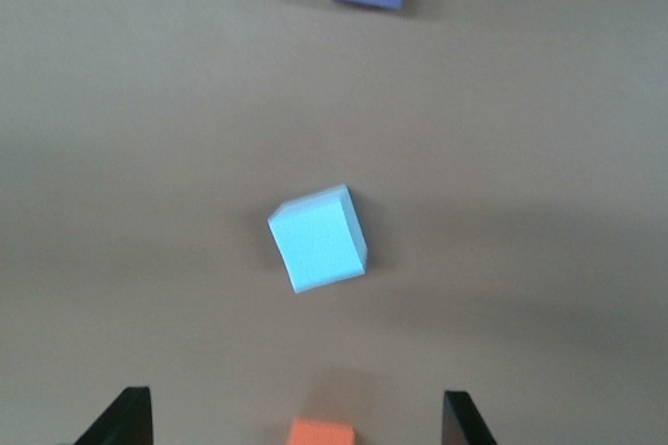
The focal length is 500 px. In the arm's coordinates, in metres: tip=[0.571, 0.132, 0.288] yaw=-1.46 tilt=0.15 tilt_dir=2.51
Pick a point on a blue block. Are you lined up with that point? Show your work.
Blue block: at (315, 226)
Going straight down, the gripper lands at: (346, 235)
Gap right in the image ~ -0.024 m
Gap up in the image ~ 0.007 m
Image right, in the arm's axes = (cos(yaw), sin(yaw)) = (cos(-1.46), sin(-1.46)) = (0.111, -0.994)
Image up, in the arm's axes = (-sin(yaw), cos(yaw)) = (0.994, 0.111)
Move = gap right * image right + gap up * image up = -0.024 * (0.111, -0.994) + 0.007 * (0.994, 0.111) = (0.004, 0.025) m
New position = tip + move = (0.571, 0.132) + (0.004, 0.025) = (0.575, 0.157) m
Length of the move = sqrt(0.004**2 + 0.025**2) = 0.025 m
Lined up (within 0.02 m)? 0.025 >= 0.02, so no
